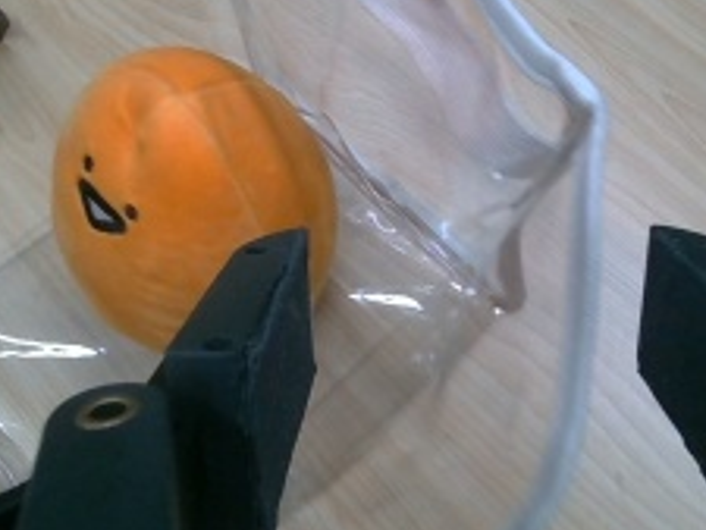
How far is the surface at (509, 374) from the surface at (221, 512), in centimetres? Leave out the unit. 27.7
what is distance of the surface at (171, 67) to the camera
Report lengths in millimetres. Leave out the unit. 257
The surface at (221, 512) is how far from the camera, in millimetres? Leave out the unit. 77
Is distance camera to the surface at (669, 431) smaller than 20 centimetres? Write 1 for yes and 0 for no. 0
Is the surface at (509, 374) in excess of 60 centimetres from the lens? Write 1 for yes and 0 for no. 0
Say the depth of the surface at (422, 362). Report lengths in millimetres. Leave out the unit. 342
